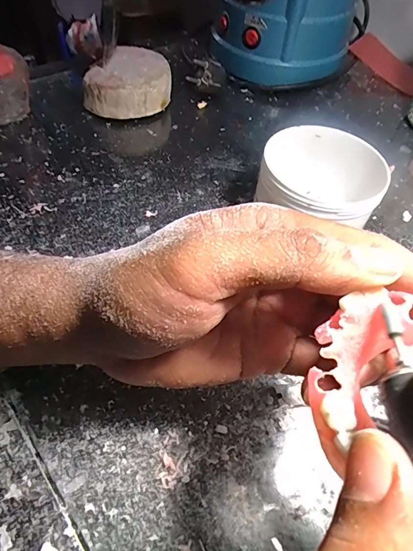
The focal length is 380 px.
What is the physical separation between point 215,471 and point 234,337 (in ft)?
0.290

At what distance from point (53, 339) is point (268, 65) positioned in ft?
1.303

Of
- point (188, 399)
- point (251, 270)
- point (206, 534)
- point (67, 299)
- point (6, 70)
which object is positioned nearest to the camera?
point (251, 270)

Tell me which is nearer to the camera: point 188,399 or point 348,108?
point 188,399

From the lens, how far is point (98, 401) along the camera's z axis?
0.718ft

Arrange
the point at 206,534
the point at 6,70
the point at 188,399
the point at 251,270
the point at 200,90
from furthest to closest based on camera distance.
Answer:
1. the point at 200,90
2. the point at 6,70
3. the point at 188,399
4. the point at 206,534
5. the point at 251,270

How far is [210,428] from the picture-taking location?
0.705 feet

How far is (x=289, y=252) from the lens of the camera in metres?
0.117

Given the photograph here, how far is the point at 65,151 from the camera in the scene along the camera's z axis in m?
0.352

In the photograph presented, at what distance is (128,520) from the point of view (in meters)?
0.186

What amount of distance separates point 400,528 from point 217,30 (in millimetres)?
505

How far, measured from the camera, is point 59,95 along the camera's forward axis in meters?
0.414

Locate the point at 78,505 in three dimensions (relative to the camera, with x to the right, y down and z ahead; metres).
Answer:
(-0.064, 0.115, 0.188)

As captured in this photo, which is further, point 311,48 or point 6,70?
point 311,48

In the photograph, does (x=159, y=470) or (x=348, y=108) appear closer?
(x=159, y=470)

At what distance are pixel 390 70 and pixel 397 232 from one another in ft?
0.924

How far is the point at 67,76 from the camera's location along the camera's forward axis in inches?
17.46

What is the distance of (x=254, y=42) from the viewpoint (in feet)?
1.367

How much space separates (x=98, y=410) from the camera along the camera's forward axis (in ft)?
0.708

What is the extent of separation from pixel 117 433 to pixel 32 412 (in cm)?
5.2

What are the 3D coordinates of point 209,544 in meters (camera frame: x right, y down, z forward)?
(0.002, 0.131, 0.183)

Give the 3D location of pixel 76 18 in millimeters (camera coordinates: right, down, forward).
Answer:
(-249, -490, 720)

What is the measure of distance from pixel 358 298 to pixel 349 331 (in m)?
0.011
